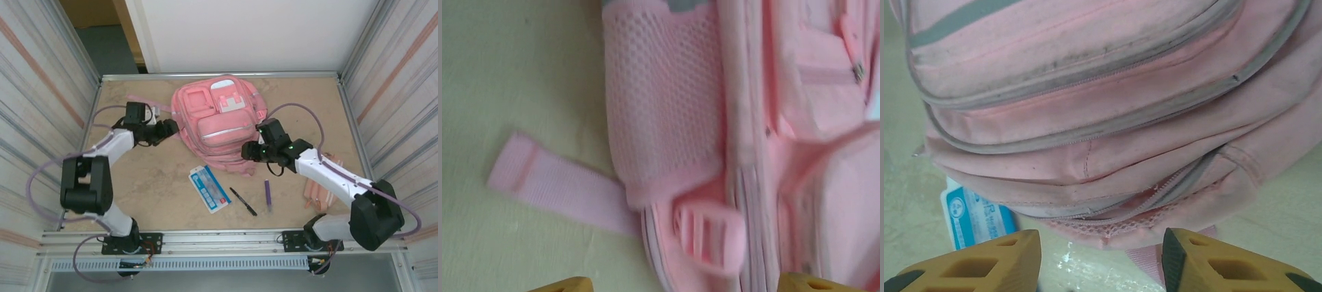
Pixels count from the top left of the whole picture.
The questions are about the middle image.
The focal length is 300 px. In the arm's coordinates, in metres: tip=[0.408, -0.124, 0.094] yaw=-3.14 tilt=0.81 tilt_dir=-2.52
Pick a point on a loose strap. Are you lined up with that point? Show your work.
Loose strap: at (555, 184)
Going straight down, the gripper lands at: (587, 242)
Offset right in the picture ~ -0.016 m
Offset up in the picture ~ 0.030 m
Picture right, in the arm's axes = (cos(yaw), sin(yaw)) = (cos(-3.14), sin(-3.14)) = (-1.000, -0.002)
Picture up, in the arm's axes = (-sin(yaw), cos(yaw)) = (0.002, -1.000)
Move = offset right * picture right + offset up * picture up = -0.016 * (-1.000, -0.002) + 0.030 * (0.002, -1.000) = (0.016, -0.030) m
New position = tip + move = (0.408, -0.124) + (0.016, -0.030) = (0.424, -0.154) m
Length of the move = sqrt(0.016**2 + (-0.030)**2) = 0.034 m
Lined up (within 0.02 m)? 0.034 >= 0.02, so no
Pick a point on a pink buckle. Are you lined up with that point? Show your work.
Pink buckle: at (710, 234)
Going straight down, the gripper lands at: (587, 242)
Offset right in the picture ~ 0.036 m
Offset up in the picture ~ 0.008 m
Picture right, in the arm's axes = (cos(yaw), sin(yaw)) = (cos(-3.14), sin(-3.14)) = (-1.000, -0.002)
Picture up, in the arm's axes = (-sin(yaw), cos(yaw)) = (0.002, -1.000)
Move = offset right * picture right + offset up * picture up = 0.036 * (-1.000, -0.002) + 0.008 * (0.002, -1.000) = (-0.036, -0.008) m
New position = tip + move = (0.408, -0.124) + (-0.036, -0.008) = (0.372, -0.132) m
Length of the move = sqrt((-0.036)**2 + (-0.008)**2) = 0.037 m
Lined up (within 0.02 m)? 0.037 >= 0.02, so no
